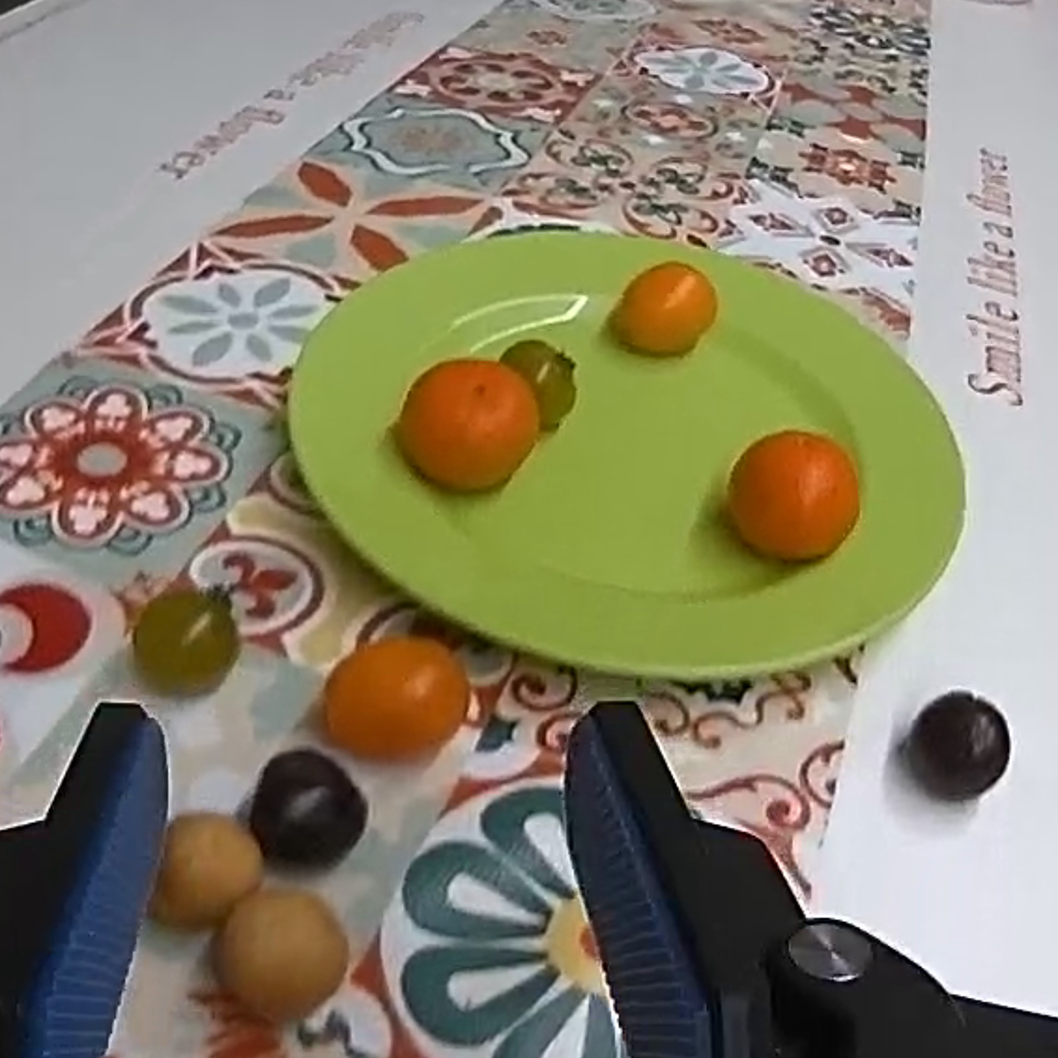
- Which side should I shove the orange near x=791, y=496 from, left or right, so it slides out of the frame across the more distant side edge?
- right
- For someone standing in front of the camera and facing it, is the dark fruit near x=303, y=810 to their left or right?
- right
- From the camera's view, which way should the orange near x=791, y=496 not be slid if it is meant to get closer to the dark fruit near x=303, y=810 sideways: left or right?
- right
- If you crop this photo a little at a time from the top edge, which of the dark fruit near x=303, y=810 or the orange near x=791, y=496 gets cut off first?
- the orange
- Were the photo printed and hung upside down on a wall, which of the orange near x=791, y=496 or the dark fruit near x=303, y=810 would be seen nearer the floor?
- the orange
